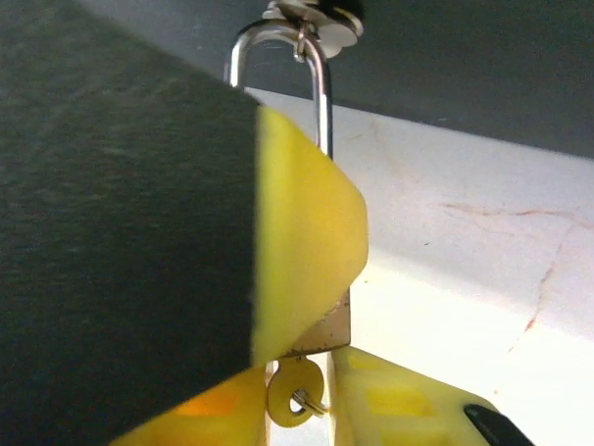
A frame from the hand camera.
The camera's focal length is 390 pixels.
### Estimate the camera's range to point (x=485, y=163). Roughly is fine. Say it as you would aloud.
Thirteen centimetres.

### I want the one farther from the camera, point (x=529, y=63) or point (x=562, y=209).
Point (x=562, y=209).

### How far off is point (x=93, y=21) from whoever took this picture? Roughly is fine. Say it as you would aloud.
Four centimetres.

### Which sits further from the lens, point (x=432, y=29) or point (x=386, y=330)?
Point (x=386, y=330).

### Point (x=362, y=149) is how far from the camera? Roughly is fine. Say it as you would aloud.
Fourteen centimetres.

### How far off is point (x=432, y=29) from point (x=562, y=209)? Roughly is fine. Say it as you would aloud.
Seven centimetres.

